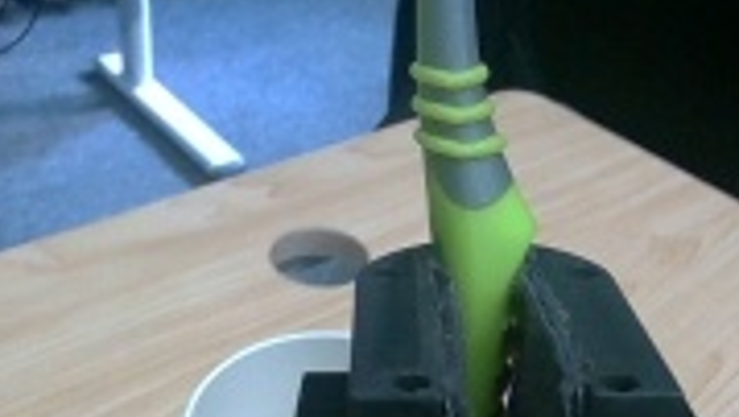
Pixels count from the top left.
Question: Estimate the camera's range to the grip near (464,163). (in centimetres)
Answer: I'd estimate 10.1 centimetres.

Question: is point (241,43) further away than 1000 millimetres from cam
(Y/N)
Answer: Y

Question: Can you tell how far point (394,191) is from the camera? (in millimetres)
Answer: 509 millimetres or so.

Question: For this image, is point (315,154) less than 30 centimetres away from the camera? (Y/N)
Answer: N

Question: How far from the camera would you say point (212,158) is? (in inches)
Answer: About 64.1 inches from the camera.

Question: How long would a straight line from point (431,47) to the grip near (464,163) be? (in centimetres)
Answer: ~1.3 centimetres

